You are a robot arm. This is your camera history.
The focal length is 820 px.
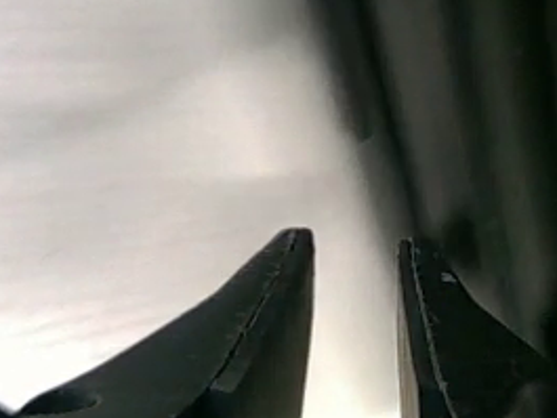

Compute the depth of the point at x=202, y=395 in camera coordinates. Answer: I'd estimate 8.1 cm.
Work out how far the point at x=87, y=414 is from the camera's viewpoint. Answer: I'd estimate 7.2 cm.
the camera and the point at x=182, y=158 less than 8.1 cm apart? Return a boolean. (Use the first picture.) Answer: false
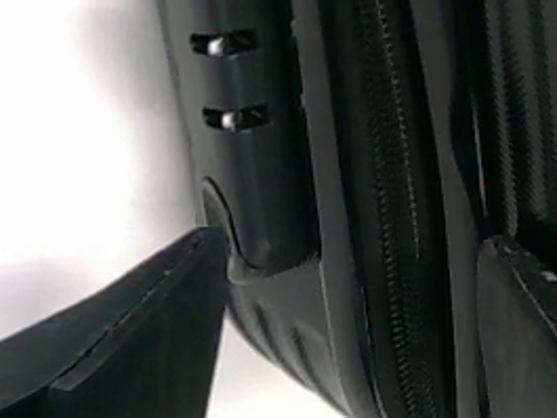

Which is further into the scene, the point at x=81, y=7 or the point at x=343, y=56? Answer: My answer is the point at x=81, y=7.
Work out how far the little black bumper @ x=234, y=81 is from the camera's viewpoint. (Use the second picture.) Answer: Estimated at 15.9 cm.
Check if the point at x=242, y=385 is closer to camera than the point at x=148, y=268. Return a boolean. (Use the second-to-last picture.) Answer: true
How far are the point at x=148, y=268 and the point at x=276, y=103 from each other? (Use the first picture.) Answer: Approximately 4.7 cm.
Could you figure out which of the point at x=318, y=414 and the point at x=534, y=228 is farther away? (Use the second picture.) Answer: The point at x=318, y=414 is farther.
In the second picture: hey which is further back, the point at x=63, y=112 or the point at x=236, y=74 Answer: The point at x=63, y=112, by depth.
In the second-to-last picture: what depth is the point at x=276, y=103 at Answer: Depth: 19.2 cm.
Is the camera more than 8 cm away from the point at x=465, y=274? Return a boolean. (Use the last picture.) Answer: true
